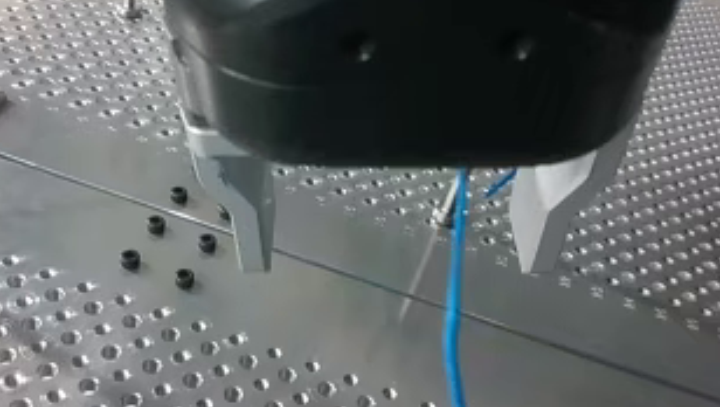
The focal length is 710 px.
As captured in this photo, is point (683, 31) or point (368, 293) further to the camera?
point (683, 31)

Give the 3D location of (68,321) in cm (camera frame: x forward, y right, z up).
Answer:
(33.5, -13.8, -5.6)

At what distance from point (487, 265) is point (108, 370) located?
22.8 cm

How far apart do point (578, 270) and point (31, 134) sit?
35.0 centimetres

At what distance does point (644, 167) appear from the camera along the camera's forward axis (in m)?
0.57

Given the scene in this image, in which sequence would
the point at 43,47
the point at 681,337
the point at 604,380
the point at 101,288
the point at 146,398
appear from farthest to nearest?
the point at 43,47 → the point at 681,337 → the point at 604,380 → the point at 101,288 → the point at 146,398

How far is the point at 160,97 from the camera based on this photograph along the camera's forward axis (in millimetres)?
491

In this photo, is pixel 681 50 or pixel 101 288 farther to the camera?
pixel 681 50

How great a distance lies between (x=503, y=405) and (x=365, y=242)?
12.5 cm

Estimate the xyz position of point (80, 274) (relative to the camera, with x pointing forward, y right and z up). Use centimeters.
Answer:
(35.8, -14.2, -3.6)

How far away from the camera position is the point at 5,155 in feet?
1.35

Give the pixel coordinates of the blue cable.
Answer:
(452, 312)

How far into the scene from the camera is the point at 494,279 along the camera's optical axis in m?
0.43

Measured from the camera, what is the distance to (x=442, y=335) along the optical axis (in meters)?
0.38

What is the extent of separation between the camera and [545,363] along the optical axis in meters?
0.39

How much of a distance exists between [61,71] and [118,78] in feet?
0.12

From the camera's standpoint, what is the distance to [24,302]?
339 mm

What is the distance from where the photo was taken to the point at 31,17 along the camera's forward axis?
0.53 meters
